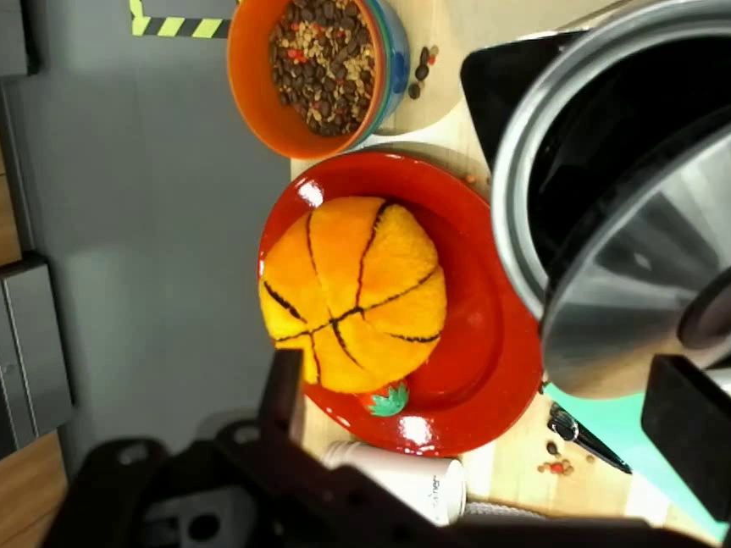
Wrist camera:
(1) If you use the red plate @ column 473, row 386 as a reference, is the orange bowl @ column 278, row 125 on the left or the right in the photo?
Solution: Left.
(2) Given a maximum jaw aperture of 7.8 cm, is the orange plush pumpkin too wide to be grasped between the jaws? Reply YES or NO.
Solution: YES.
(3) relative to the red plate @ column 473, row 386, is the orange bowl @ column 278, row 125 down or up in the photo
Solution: Up.
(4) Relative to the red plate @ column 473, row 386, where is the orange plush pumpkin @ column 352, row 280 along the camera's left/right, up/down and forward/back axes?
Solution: Left: 9.5 cm; up: 8.1 cm; back: 8.4 cm.
